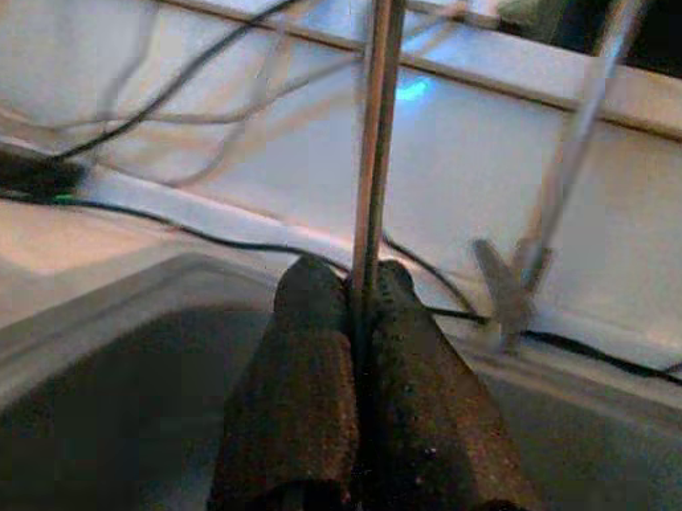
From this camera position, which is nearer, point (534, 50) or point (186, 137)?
point (534, 50)

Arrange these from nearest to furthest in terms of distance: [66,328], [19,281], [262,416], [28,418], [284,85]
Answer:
[262,416] < [28,418] < [66,328] < [19,281] < [284,85]

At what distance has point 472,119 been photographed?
0.44 m

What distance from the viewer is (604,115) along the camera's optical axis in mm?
427

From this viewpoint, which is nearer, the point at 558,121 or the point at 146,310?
the point at 146,310

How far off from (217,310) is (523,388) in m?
0.22

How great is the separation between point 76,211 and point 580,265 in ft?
1.45

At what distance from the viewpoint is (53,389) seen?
0.737 feet

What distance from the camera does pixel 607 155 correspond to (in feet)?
1.46

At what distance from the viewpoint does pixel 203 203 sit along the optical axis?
0.48m

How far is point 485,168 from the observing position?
0.45m

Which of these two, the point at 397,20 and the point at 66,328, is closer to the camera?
the point at 397,20

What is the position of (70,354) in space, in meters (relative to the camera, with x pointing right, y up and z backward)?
(-0.125, -0.045, -0.238)

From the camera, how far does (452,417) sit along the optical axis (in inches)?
2.45

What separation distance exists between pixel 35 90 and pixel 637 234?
0.56m

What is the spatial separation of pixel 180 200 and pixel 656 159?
1.329 feet

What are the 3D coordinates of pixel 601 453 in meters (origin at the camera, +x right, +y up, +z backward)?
(0.182, -0.138, -0.387)

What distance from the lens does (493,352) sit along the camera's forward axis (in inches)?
16.50

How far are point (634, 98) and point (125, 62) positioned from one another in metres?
0.42

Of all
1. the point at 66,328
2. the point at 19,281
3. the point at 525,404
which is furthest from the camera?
the point at 525,404

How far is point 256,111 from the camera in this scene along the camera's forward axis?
457 millimetres

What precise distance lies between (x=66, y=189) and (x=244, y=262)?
0.586 ft

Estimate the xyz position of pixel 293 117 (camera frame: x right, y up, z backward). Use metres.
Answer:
(-0.042, 0.120, -0.458)
